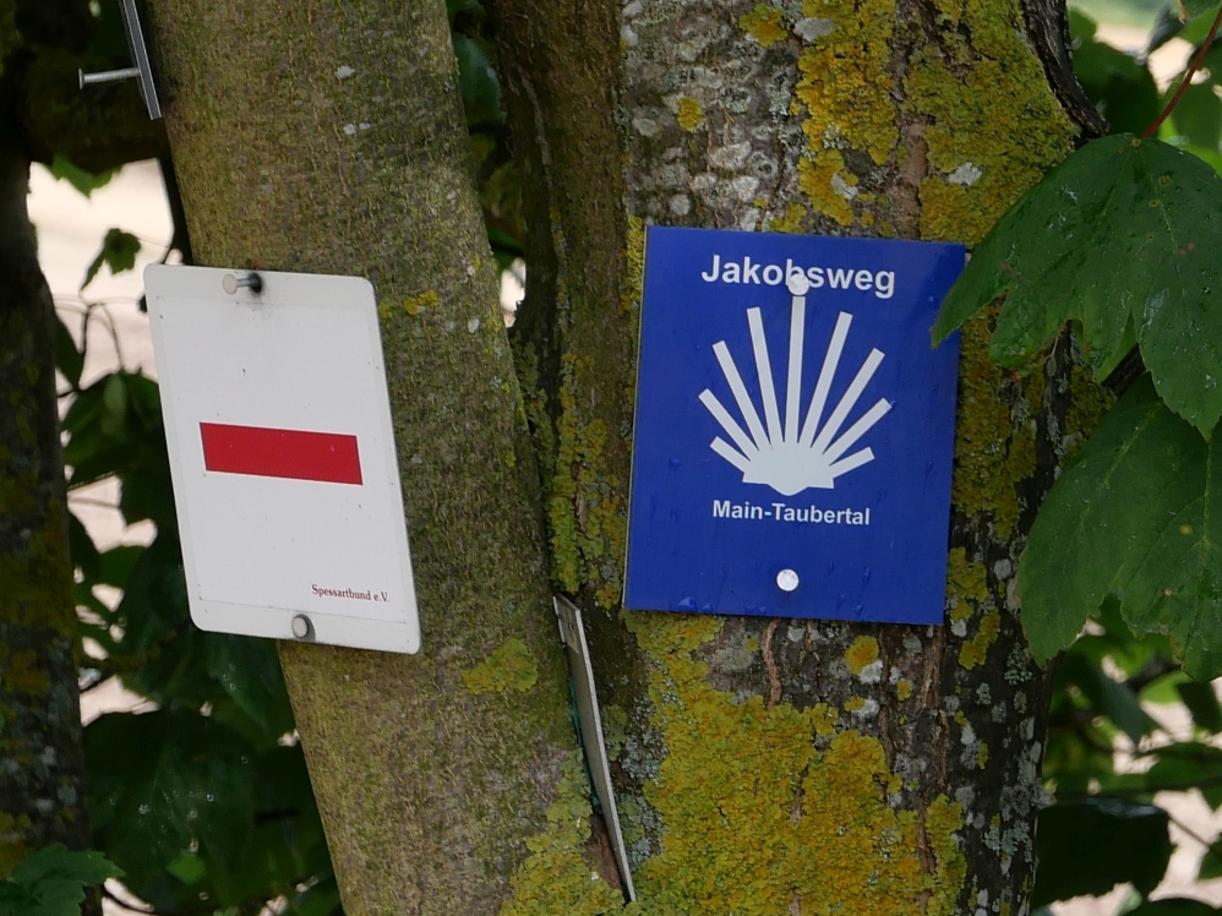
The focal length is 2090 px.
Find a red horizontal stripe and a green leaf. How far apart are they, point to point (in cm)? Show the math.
Red horizontal stripe: pixel (282, 453), depth ≈ 81.6 cm
Green leaf: pixel (1217, 529), depth ≈ 76.5 cm
Gap in the image plane ≈ 35.2 cm
Depth gap = 81.6 − 76.5 = 5.1 cm
Distance = √(gap in the image plane² + depth gap²) = √(35.2² + 5.1²) = 35.6 cm
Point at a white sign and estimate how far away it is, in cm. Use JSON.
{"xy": [283, 457], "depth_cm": 81.6}
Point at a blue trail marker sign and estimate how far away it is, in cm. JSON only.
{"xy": [792, 427], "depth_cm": 83.0}
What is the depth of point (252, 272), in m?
0.800
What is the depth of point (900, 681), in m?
0.838
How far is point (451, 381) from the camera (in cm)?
81.2
